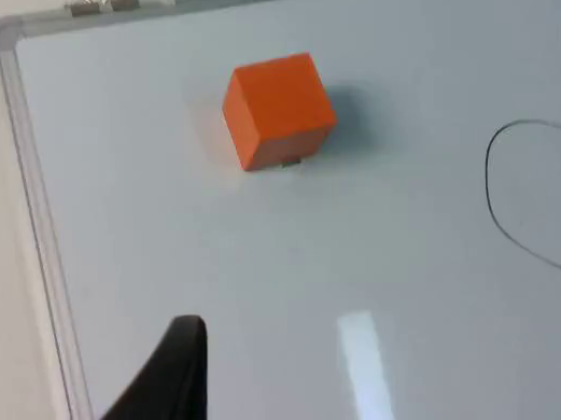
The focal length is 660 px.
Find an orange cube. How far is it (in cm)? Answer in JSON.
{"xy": [279, 110], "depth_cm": 38.8}
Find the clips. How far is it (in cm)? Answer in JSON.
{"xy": [104, 0], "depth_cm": 46.5}
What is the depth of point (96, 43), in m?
0.446
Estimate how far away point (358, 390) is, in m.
0.381
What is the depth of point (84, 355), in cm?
36.1
